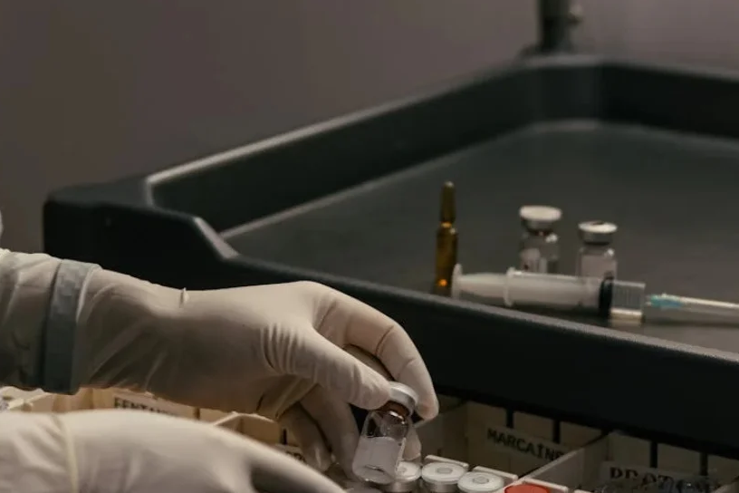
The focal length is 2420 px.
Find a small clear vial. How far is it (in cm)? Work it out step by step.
Location: (385, 437)
Endpoints: (368, 481), (406, 386)
Size in the image = sqrt((406 - 368)^2 + (481 - 386)^2) = 102 px
Physical size ≈ 5.1 cm
Depth = focal length * physical size / size in the image = 2420 * 5.1 / 102 = 121.0 cm
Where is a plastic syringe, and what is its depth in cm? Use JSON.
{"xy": [599, 296], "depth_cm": 134.3}
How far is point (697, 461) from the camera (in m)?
1.26
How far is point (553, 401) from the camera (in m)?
1.25
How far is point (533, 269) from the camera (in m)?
1.41
